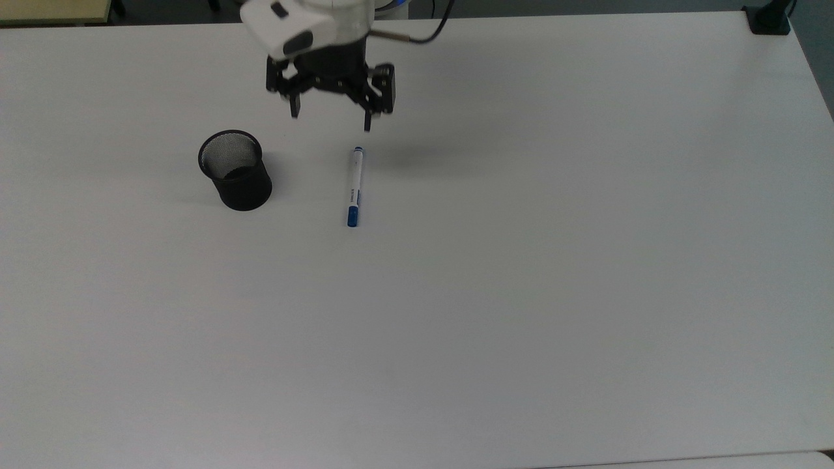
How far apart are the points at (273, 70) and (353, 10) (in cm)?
15.7
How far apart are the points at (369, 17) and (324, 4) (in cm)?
5.8
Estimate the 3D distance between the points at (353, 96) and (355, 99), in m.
0.004
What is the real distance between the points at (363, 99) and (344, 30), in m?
0.126
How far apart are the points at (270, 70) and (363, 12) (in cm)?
15.8
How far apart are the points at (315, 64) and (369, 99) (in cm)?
10.8
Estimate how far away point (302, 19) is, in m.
0.534
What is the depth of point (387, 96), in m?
0.672
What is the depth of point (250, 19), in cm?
54.1
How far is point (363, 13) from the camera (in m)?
0.558
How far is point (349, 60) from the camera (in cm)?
61.0
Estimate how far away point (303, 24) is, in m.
0.535
